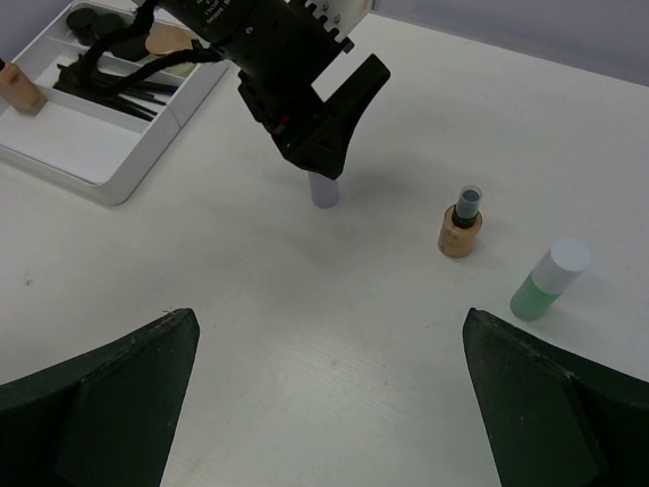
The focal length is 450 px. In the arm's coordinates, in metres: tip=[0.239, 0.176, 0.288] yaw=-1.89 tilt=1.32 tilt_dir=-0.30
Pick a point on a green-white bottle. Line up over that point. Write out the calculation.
Green-white bottle: at (566, 260)
Going straight down, the gripper lands at: (359, 422)
Gap right in the picture ≈ 0.164 m
Gap up in the picture ≈ 0.100 m
Picture right, in the arm's axes = (cos(yaw), sin(yaw)) = (cos(-1.89), sin(-1.89)) = (-0.314, -0.949)
Picture up, in the arm's axes = (-sin(yaw), cos(yaw)) = (0.949, -0.314)
Move = gap right · picture right + gap up · picture up = 0.164 · (-0.314, -0.949) + 0.100 · (0.949, -0.314) = (0.043, -0.187) m
Goal = tip + move = (0.239, 0.176) + (0.043, -0.187) = (0.282, -0.011) m
Length of the move = √(0.043² + (-0.187)²) = 0.192 m
Lined up before moving (within 0.02 m)? 0.192 ≥ 0.02, so no
